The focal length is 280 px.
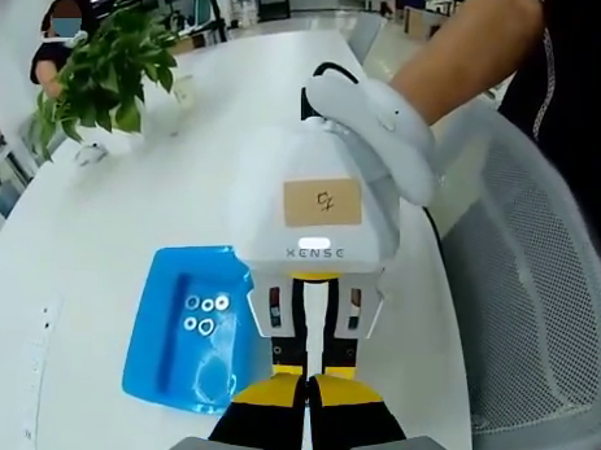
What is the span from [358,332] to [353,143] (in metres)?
0.120

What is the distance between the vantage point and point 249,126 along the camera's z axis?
1.805ft

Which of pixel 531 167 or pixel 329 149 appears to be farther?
pixel 531 167

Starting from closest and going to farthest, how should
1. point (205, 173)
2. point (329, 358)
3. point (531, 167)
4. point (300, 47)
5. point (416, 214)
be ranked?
point (329, 358)
point (531, 167)
point (416, 214)
point (205, 173)
point (300, 47)

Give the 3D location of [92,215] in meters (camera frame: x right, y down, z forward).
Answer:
(-0.410, -0.029, 0.429)

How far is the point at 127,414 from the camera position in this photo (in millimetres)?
207

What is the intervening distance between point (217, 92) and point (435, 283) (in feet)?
2.465

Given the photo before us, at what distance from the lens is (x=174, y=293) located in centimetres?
29.9

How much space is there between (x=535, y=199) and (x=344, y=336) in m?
0.261

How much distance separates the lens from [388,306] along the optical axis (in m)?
0.276

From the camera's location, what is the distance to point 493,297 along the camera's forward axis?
0.848 ft

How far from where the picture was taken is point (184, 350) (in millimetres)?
257

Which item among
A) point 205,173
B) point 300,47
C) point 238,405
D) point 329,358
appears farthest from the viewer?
point 300,47

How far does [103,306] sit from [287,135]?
0.371 meters

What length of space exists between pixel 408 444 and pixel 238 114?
0.654 metres

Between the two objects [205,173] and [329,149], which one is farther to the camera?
[205,173]

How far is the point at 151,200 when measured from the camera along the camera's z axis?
429mm

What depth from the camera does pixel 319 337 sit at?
0.860 ft

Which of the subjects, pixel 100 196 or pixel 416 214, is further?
pixel 100 196

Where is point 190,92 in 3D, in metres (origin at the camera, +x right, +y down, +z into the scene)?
(-0.301, -0.371, 0.651)

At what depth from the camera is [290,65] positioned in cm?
83.4

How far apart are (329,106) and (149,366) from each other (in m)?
0.288

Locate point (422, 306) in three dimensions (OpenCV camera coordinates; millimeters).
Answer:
(135, 88, 271)
